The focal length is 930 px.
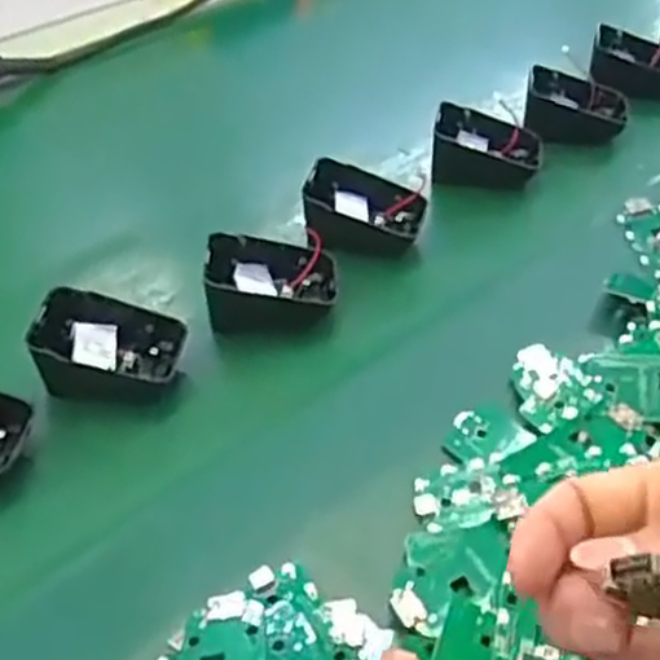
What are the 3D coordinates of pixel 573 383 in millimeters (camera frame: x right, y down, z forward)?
(112, 24, 430)

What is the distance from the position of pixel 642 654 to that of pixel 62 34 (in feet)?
2.117

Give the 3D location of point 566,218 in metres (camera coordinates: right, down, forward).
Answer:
(0.143, -0.068, 0.555)

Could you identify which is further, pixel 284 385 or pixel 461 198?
pixel 461 198

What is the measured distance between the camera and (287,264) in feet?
1.632

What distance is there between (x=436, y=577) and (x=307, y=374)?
0.136m

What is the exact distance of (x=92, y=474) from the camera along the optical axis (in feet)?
1.410

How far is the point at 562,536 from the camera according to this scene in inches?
10.98

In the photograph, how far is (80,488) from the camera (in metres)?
0.425

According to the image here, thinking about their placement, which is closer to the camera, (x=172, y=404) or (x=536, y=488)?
(x=536, y=488)

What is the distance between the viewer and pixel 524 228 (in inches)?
21.48

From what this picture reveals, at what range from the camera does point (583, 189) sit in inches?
22.44

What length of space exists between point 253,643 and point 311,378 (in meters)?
0.159

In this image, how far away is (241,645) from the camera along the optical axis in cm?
34.1

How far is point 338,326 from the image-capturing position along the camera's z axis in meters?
0.487

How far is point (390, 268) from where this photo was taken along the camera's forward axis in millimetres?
516

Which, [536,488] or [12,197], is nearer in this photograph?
[536,488]

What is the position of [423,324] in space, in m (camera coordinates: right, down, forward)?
(0.050, -0.004, 0.497)

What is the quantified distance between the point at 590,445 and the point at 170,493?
18.4cm

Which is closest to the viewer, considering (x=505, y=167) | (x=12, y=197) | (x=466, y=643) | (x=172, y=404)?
(x=466, y=643)

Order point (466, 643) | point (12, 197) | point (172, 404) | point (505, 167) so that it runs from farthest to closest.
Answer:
1. point (12, 197)
2. point (505, 167)
3. point (172, 404)
4. point (466, 643)

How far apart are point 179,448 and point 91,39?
429mm

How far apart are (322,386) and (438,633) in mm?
151
